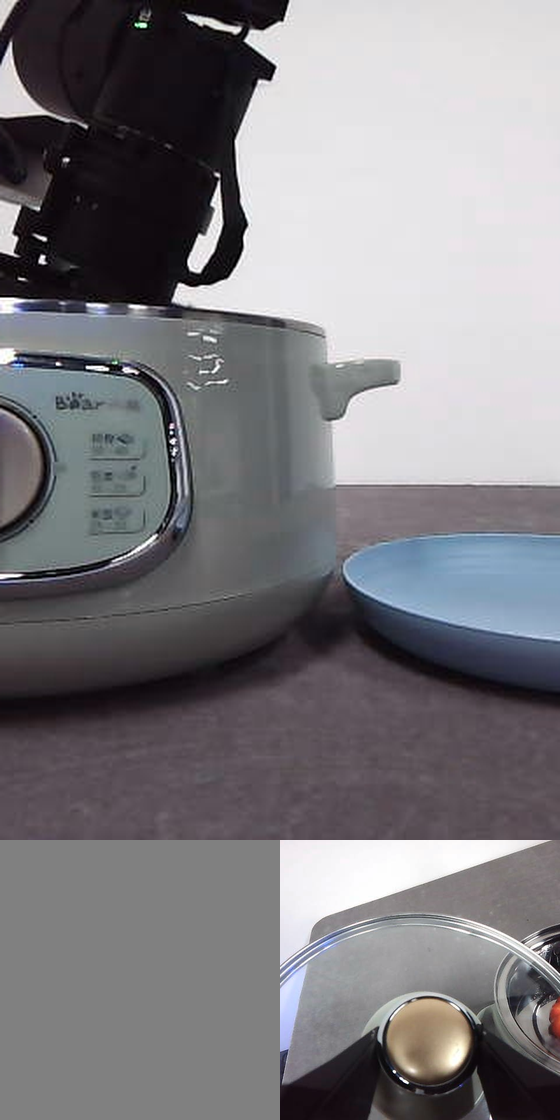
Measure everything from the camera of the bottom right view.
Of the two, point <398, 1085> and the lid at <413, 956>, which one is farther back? The lid at <413, 956>
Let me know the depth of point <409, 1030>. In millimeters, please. 109 millimeters
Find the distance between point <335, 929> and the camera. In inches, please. 32.5 inches
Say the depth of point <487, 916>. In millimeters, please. 655 millimeters
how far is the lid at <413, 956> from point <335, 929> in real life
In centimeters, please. 32.1 centimeters
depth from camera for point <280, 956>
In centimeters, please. 93.0 centimeters
